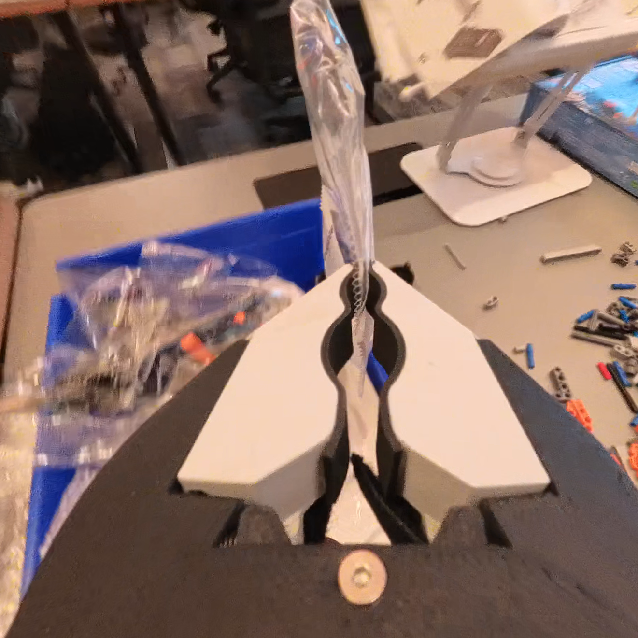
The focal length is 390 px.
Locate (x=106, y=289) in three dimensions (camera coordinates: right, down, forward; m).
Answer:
(-0.127, -0.019, 0.253)

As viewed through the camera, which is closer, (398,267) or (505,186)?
(398,267)

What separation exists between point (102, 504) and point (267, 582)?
3.2cm

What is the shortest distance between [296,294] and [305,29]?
0.663 ft

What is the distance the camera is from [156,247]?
31.6cm

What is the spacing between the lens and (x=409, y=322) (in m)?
0.099

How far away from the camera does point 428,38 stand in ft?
1.041

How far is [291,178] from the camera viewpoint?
1.731 feet

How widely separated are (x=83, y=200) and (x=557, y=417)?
1.943 ft

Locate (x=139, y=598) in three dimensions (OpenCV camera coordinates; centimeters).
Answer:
(-2.1, 3.4, 5.1)

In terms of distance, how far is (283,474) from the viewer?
0.068 metres

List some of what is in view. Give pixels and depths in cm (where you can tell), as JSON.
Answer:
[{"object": "empty clear plastic bag", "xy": [335, 104]}, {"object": "grey desk", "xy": [503, 295], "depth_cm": 38.6}]

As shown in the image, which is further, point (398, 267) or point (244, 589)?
point (398, 267)

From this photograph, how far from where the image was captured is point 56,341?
0.884 feet

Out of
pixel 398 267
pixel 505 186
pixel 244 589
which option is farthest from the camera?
pixel 505 186

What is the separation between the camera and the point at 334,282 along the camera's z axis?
11.7 cm

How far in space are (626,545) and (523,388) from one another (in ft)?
0.103

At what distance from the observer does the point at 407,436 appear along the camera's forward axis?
0.071 metres
